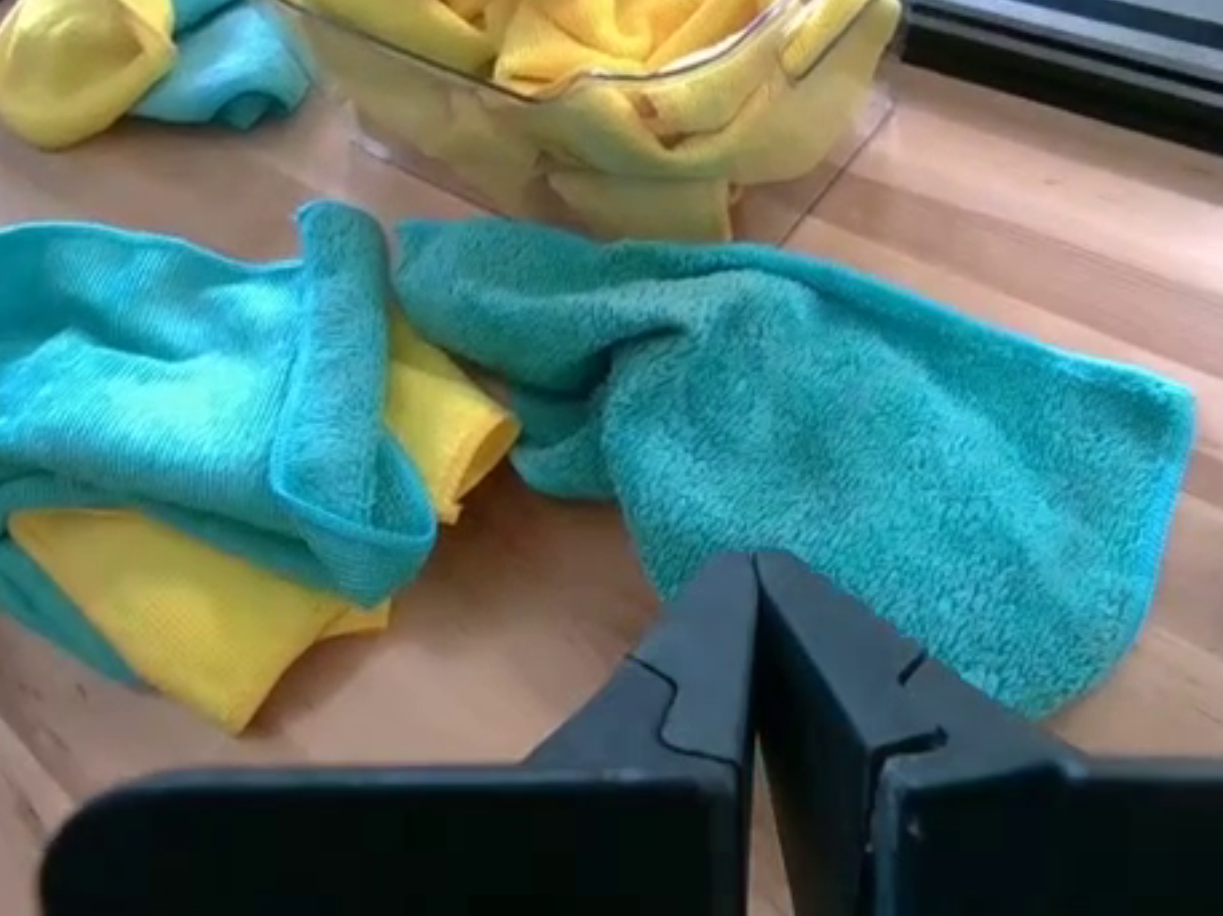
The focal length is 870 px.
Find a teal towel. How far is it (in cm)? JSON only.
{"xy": [801, 416], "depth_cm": 26.0}
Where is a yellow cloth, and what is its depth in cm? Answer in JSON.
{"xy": [199, 617], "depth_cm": 26.0}
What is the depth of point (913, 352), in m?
0.29
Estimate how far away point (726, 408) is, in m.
0.25
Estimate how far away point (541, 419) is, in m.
0.29
